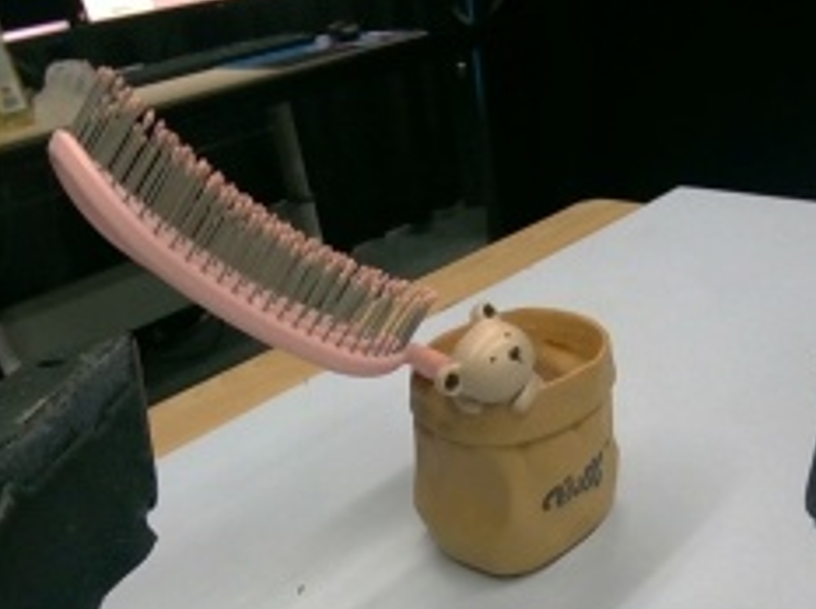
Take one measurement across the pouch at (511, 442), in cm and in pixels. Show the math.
True span ~ 7.7 cm
Edge pixels: (416, 446), (615, 439)
Span in the image = sqrt((615 - 416)**2 + (446 - 439)**2) = 199 px
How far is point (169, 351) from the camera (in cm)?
211.8
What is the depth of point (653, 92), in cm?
129.2
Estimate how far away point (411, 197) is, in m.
2.546
